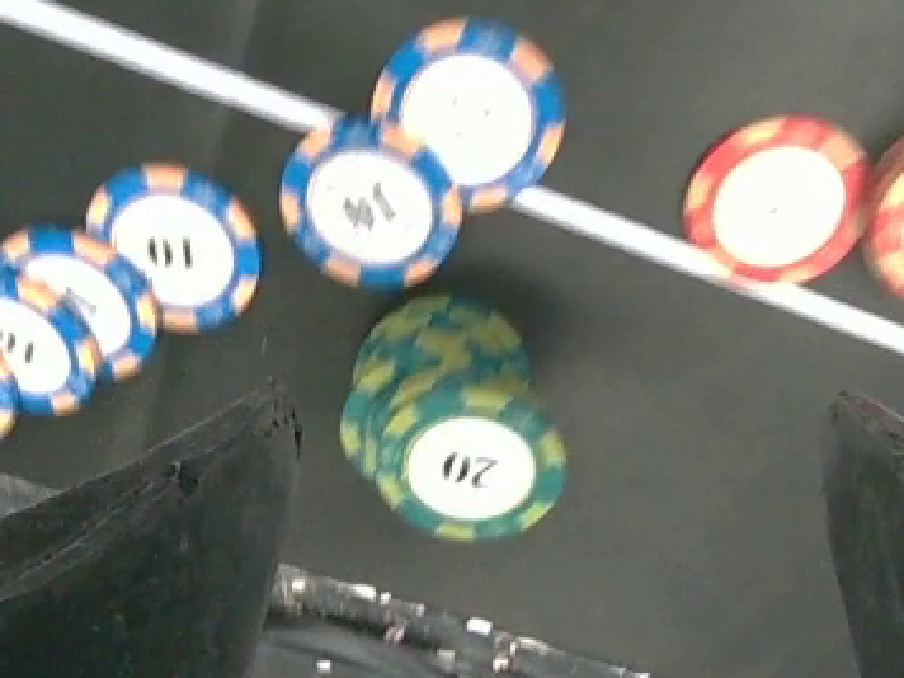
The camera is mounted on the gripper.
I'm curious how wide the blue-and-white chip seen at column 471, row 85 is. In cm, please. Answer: About 3.9 cm, judging by the image.
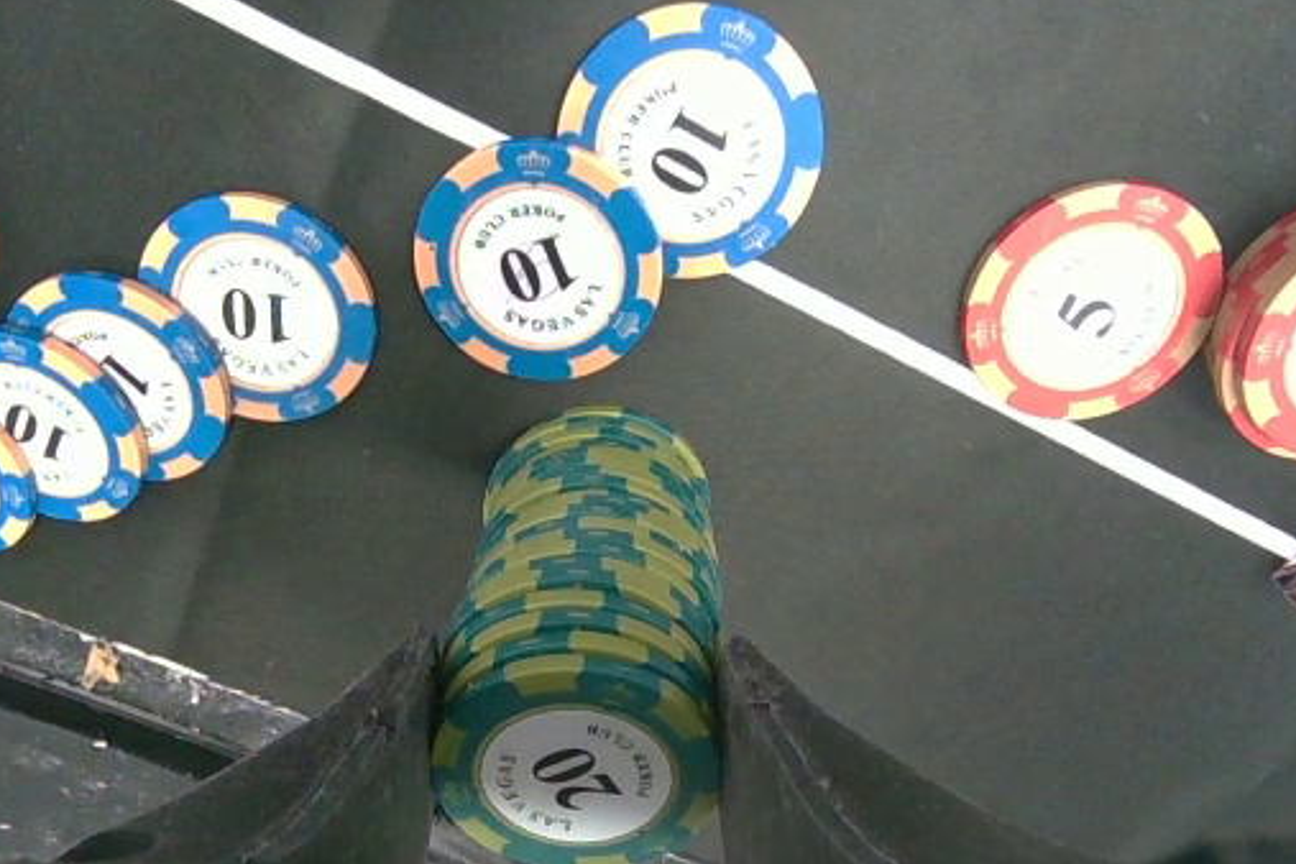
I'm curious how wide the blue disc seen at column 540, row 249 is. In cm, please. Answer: About 3.9 cm, judging by the image.
